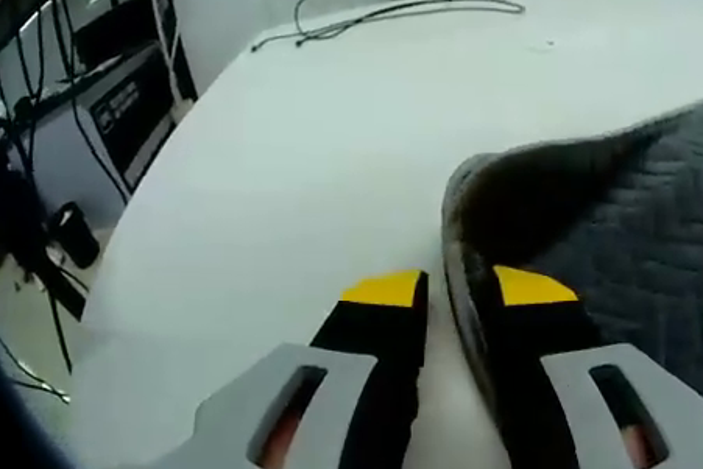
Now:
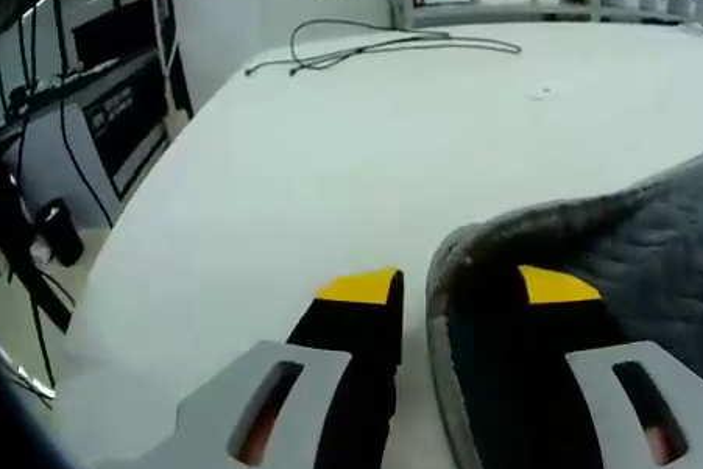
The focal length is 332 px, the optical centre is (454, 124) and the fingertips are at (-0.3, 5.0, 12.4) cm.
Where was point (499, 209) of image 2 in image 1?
[518, 143]
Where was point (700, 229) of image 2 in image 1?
out of view
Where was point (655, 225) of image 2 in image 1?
[667, 158]
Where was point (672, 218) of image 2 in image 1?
[683, 153]
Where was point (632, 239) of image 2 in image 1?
[646, 169]
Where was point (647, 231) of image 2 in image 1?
[660, 162]
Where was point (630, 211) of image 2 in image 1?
[642, 140]
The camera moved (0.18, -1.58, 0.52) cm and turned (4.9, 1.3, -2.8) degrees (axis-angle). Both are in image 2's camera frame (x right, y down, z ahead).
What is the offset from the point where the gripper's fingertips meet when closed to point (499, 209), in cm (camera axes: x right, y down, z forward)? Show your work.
Same point in image 1: (518, 143)
Lens distortion: too large to triangulate
Depth ≈ 21.3 cm
Right of the camera ≈ 3.0 cm
Down from the camera ≈ 5.7 cm
From the fingertips = (right, down, depth) − fingertips = (3.0, 5.7, 21.3) − (-0.3, 5.0, 12.4) = (3.3, 0.7, 8.9) cm
Would closing now pinch that exact spot? no
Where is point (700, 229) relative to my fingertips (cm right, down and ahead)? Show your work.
Same point in image 1: out of view, so can't triangulate
Depth ≈ 15.0 cm
Right of the camera ≈ 14.7 cm
Down from the camera ≈ 6.3 cm
From the fingertips = (right, down, depth) − fingertips = (14.7, 6.3, 15.0) − (-0.3, 5.0, 12.4) = (15.0, 1.3, 2.6) cm
Would closing now pinch that exact spot? no
